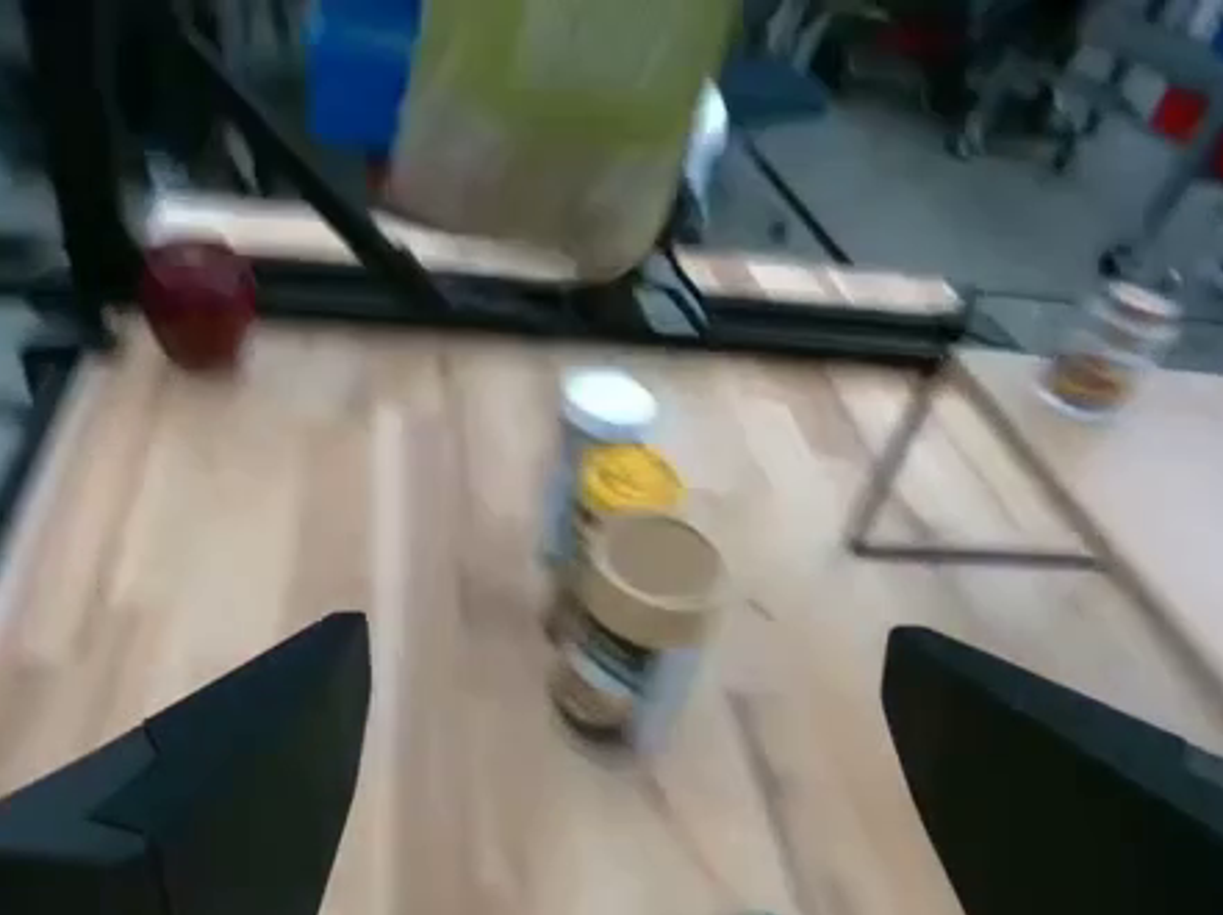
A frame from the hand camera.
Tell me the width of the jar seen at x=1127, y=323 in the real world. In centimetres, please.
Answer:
around 3.7 centimetres
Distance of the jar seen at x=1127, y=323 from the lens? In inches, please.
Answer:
around 16.4 inches
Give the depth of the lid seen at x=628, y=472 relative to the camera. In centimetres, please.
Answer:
around 41.2 centimetres
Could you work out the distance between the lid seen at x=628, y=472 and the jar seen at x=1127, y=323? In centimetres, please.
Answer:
around 24.4 centimetres
